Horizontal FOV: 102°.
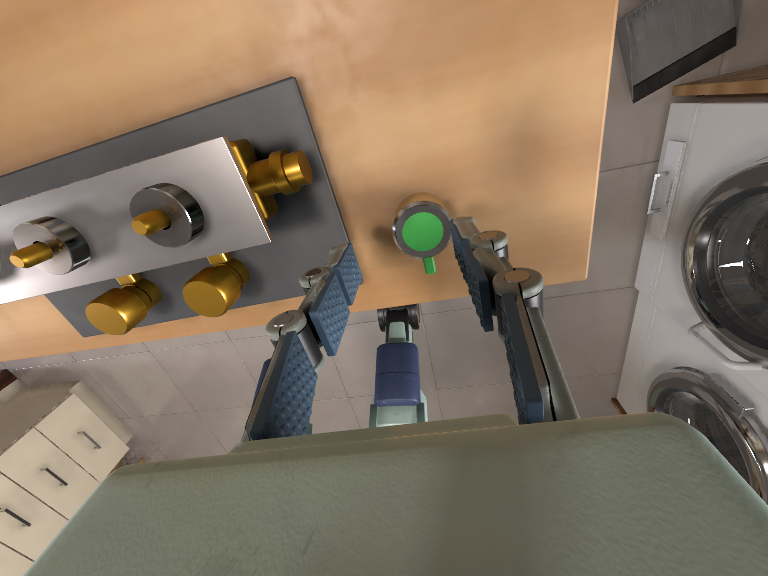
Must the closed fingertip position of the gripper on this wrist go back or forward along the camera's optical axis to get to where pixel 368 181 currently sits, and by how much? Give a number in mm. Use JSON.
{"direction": "forward", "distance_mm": 56}

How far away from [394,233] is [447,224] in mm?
36

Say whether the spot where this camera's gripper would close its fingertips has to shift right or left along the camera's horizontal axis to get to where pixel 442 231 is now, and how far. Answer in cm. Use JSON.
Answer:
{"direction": "right", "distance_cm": 3.0}

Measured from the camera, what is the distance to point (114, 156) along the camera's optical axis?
0.729 feet

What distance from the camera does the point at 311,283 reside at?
151mm

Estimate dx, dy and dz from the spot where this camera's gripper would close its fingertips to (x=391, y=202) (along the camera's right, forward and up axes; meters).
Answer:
(-0.005, 0.062, 0.051)

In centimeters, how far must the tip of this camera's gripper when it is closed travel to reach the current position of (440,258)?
9.0

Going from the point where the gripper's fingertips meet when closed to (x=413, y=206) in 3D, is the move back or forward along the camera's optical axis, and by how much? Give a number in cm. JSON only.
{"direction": "forward", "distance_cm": 3.6}

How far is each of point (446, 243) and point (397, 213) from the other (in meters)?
0.040

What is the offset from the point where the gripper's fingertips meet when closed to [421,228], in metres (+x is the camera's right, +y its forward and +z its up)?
(0.015, 0.043, 0.028)

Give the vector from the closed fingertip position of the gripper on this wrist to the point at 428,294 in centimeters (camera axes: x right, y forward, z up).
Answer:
(2.8, 10.0, -1.8)

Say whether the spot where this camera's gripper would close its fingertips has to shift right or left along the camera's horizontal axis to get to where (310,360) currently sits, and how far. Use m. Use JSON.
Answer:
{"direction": "left", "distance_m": 0.040}

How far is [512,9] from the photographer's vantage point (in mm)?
173

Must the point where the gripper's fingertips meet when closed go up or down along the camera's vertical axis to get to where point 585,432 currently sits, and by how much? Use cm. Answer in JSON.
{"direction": "down", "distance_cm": 3.1}

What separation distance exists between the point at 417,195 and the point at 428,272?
0.181 feet

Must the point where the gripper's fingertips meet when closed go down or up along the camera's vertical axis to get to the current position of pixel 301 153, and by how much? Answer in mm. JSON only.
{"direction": "up", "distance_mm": 74}

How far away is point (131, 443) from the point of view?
1984 millimetres

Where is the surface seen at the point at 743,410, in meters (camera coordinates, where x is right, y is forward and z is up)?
(0.892, 0.775, -0.304)

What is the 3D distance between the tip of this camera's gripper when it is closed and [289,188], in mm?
93

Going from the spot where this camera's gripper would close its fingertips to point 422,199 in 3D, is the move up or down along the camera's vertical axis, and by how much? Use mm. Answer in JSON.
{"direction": "up", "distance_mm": 46}
